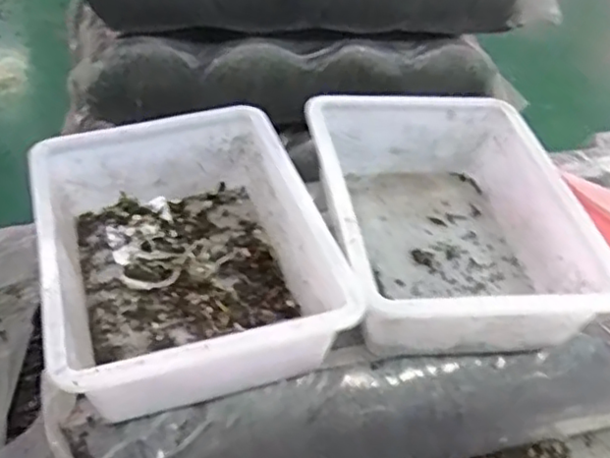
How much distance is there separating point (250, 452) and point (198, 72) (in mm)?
800

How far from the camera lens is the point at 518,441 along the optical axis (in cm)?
83.6

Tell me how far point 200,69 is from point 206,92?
0.050m

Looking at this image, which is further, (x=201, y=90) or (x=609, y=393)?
(x=201, y=90)

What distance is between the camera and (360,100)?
90.0cm

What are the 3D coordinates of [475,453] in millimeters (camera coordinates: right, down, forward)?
(205, 270, 818)

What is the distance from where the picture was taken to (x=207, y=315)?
730 mm

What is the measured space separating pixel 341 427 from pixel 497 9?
38.86 inches

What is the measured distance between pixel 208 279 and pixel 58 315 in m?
0.206

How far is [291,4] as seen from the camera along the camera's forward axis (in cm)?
131.3

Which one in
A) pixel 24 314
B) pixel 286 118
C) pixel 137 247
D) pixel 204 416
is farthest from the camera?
pixel 286 118

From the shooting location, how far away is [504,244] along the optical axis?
0.875 meters

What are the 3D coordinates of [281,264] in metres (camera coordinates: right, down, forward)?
(-0.028, 0.042, 0.784)

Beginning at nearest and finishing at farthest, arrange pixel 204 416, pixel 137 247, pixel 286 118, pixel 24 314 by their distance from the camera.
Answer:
pixel 204 416 < pixel 137 247 < pixel 24 314 < pixel 286 118

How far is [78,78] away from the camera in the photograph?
127.1 centimetres

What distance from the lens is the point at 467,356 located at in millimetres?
745

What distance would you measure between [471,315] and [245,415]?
0.244m

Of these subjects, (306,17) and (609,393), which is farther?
(306,17)

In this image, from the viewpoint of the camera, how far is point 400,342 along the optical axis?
0.688 meters

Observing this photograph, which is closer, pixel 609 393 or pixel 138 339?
pixel 138 339

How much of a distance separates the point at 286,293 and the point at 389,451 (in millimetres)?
207

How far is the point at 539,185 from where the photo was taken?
32.42 inches

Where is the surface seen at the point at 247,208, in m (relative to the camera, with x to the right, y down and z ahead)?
(-0.075, -0.026, 0.871)
